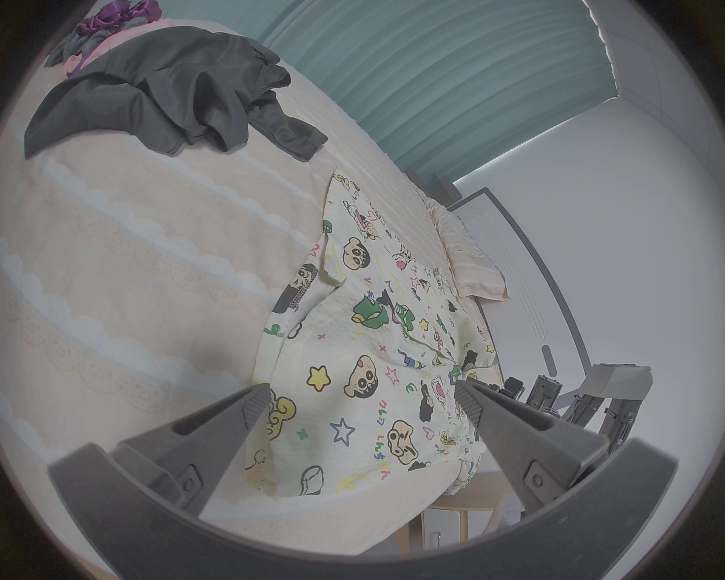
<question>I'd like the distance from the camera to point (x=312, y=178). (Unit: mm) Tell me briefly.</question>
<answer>From where the picture was taken, point (x=312, y=178) is about 272 mm away.</answer>
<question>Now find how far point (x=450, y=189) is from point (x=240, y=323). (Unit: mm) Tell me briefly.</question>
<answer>A string stretched from point (x=240, y=323) to point (x=450, y=189) would measure 1793 mm.</answer>
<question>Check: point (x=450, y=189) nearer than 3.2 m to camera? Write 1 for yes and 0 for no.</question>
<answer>1</answer>
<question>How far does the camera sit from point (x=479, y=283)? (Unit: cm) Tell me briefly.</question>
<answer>Measured from the camera, point (x=479, y=283) is 82.0 cm away.</answer>
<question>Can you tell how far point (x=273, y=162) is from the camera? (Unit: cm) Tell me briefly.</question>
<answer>Relative to the camera, point (x=273, y=162) sits at a depth of 22.0 cm.</answer>
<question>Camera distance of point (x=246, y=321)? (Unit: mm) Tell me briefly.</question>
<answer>The distance from the camera to point (x=246, y=321) is 127 mm.</answer>
